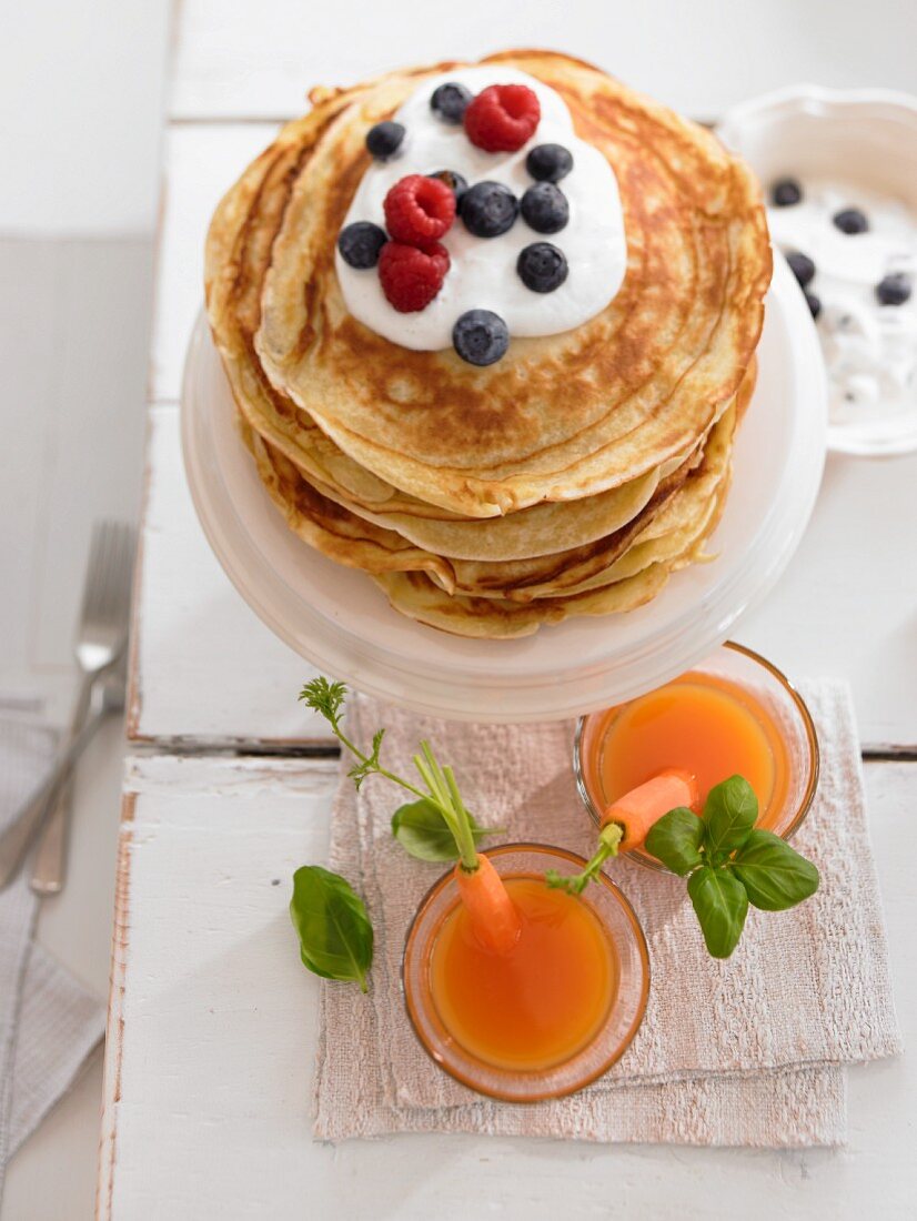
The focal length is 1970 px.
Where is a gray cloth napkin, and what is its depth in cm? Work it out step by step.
Position in the image: (695, 1009)
Edges: (378, 936), (890, 994)
Size in the image = sqrt((890 - 378)^2 + (994 - 936)^2) = 515 px
True size: about 23.3 cm
Distance from the camera = focal length * true size / size in the image = 1970 * 23.3 / 515 = 89.1 cm
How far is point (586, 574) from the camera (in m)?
0.812
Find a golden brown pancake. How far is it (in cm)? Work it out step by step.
Position in the image: (524, 423)
Edges: (221, 354), (748, 393)
Size in the image = sqrt((748 - 221)^2 + (393 - 354)^2) = 528 px
True size: about 22.0 cm
Distance from the camera = focal length * true size / size in the image = 1970 * 22.0 / 528 = 82.1 cm
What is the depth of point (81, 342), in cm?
118.0
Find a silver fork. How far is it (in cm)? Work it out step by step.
Position in the image: (90, 664)
Edges: (43, 891), (120, 525)
Size in the image = sqrt((120 - 43)^2 + (891 - 525)^2) = 374 px
True size: about 20.2 cm
Distance from the camera = focal length * true size / size in the image = 1970 * 20.2 / 374 = 106.4 cm
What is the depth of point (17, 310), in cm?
118.7
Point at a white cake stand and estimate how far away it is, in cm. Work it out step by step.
Position in the image: (553, 654)
Edges: (241, 589), (807, 522)
Size in the image = sqrt((807 - 241)^2 + (589 - 522)^2) = 570 px
True size: about 24.7 cm
Distance from the camera = focal length * true size / size in the image = 1970 * 24.7 / 570 = 85.4 cm
